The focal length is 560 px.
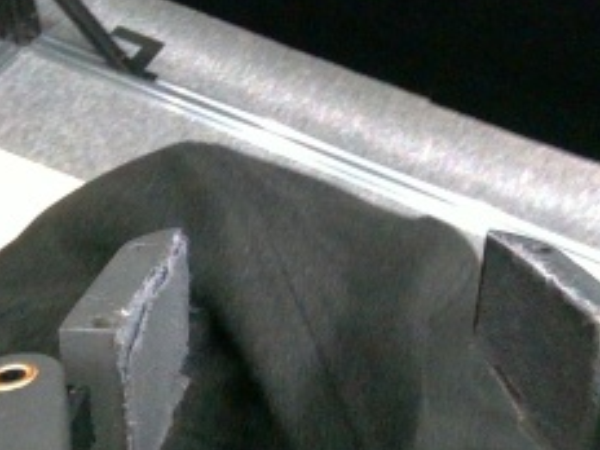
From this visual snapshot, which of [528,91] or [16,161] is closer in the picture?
[16,161]

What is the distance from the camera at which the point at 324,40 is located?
1342 millimetres

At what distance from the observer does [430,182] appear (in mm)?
1427

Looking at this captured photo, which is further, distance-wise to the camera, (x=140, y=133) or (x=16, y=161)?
(x=140, y=133)

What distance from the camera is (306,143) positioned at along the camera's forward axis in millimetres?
1406

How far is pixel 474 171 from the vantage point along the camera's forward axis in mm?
1480

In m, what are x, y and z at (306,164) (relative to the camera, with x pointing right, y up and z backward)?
(0.015, 0.147, -1.371)

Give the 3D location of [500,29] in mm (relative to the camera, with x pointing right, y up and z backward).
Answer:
(411, 401, -1167)

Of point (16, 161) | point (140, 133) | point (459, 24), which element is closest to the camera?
point (16, 161)

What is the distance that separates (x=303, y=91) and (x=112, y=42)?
49.7 centimetres

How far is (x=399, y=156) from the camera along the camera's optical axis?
144.9cm

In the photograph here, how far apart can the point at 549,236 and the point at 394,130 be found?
1.548ft

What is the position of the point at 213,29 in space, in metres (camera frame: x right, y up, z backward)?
(-0.243, 0.545, -1.563)

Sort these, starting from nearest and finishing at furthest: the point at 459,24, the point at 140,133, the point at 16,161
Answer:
the point at 16,161
the point at 459,24
the point at 140,133

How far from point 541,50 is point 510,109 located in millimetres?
177

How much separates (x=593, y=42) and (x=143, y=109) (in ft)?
3.27

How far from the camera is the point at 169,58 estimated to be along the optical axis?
4.817 ft

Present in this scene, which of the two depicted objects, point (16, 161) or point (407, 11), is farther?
point (407, 11)

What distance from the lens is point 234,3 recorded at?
1.34 m

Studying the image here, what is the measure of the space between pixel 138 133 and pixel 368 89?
0.64 metres

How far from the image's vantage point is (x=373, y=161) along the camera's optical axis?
1419 millimetres

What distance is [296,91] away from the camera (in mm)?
1492

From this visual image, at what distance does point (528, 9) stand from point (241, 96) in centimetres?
68.9
